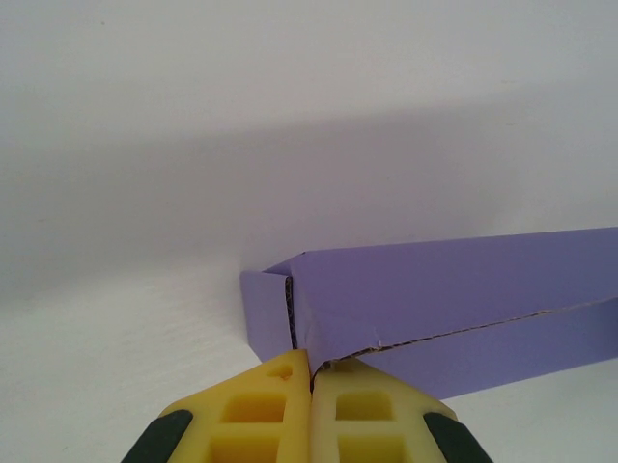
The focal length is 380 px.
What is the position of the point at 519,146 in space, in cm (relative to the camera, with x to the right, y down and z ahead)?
(15.7, -6.3, 27.5)

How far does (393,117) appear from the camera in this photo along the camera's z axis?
0.798 ft

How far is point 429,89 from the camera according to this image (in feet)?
0.837

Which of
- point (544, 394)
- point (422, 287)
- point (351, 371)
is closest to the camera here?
point (351, 371)

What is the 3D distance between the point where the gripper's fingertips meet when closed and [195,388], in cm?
11.7

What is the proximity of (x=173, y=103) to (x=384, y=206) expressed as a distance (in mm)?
134

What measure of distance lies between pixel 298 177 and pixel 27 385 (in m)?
0.163

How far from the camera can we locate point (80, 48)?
0.189 metres

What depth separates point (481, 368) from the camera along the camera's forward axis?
23.1cm

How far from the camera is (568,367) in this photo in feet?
0.835

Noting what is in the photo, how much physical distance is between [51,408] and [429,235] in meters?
0.219

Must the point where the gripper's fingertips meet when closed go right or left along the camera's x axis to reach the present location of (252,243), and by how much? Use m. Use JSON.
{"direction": "left", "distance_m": 0.031}

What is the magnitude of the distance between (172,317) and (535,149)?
275 millimetres

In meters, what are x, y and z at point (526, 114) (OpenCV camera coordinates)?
(0.166, -0.088, 0.281)

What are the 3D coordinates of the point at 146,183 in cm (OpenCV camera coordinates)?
(-8.1, -2.4, 19.1)

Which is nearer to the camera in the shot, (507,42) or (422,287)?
(422,287)

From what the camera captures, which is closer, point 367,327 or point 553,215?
point 367,327

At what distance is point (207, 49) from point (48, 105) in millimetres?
85

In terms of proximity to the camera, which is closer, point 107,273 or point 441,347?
point 107,273

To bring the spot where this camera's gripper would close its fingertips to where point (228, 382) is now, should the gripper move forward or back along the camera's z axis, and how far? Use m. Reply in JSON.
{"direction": "back", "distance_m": 0.019}

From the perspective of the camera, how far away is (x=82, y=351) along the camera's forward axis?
0.173 metres

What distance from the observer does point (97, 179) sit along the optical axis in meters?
0.184

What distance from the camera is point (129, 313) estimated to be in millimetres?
181

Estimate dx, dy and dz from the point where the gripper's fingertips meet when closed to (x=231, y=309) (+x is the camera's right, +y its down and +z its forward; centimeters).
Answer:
(-4.1, 0.6, 10.4)

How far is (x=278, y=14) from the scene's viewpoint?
22.6cm

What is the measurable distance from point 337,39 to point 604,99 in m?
0.240

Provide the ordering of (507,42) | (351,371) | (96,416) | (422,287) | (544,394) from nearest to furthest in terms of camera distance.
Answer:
(351,371)
(422,287)
(96,416)
(544,394)
(507,42)
